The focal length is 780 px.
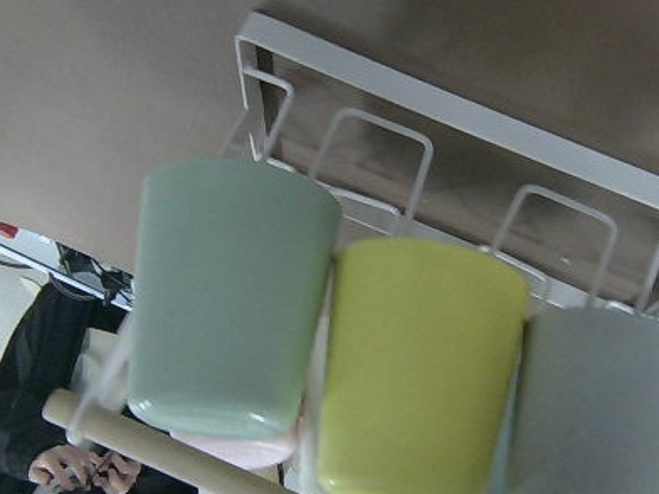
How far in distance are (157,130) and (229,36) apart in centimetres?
13.7

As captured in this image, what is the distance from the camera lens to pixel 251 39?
325 mm

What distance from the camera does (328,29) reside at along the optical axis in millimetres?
320

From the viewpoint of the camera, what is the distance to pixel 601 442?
0.240 meters

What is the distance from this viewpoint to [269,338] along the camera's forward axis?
0.258 meters

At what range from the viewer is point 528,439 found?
0.830 feet

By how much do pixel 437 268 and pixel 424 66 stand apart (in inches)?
3.79

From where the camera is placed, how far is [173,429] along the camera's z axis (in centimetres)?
27.9

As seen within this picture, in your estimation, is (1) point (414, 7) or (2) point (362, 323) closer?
(2) point (362, 323)

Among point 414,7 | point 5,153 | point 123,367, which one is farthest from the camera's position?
point 5,153

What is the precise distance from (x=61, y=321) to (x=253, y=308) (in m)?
1.516

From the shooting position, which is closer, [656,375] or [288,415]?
[656,375]

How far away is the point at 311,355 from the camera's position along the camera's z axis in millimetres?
278

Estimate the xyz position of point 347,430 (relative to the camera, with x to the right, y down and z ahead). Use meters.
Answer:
(0.006, 0.059, 0.254)

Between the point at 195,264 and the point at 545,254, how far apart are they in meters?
0.214

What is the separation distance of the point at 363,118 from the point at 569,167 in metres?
0.091

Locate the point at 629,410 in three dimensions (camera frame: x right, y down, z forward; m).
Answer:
(0.095, 0.052, 0.240)

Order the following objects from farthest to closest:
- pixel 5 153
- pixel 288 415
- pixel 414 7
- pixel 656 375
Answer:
pixel 5 153 > pixel 414 7 > pixel 288 415 > pixel 656 375

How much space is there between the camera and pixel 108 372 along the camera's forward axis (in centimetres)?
33.2

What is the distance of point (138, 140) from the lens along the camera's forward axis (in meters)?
0.504

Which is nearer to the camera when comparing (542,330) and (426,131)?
(542,330)

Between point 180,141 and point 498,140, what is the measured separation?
23.0 centimetres

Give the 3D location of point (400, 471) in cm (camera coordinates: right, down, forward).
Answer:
(2.2, 7.0, 24.3)
